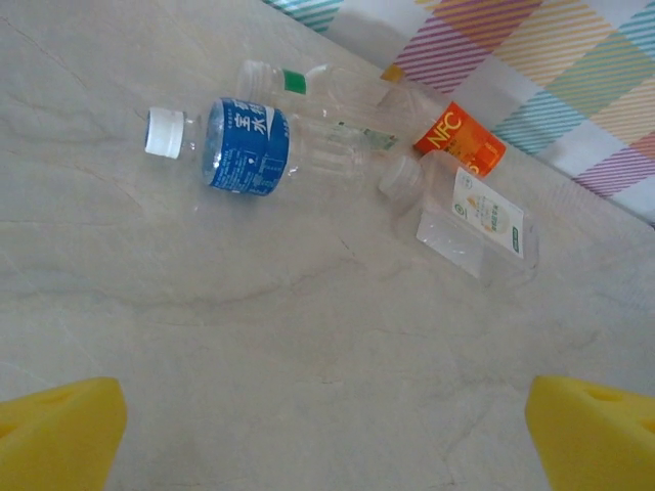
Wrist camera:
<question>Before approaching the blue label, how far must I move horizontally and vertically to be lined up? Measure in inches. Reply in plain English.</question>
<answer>Jog 2 in to the left and 0 in up.</answer>
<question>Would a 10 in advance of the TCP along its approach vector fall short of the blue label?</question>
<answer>No</answer>
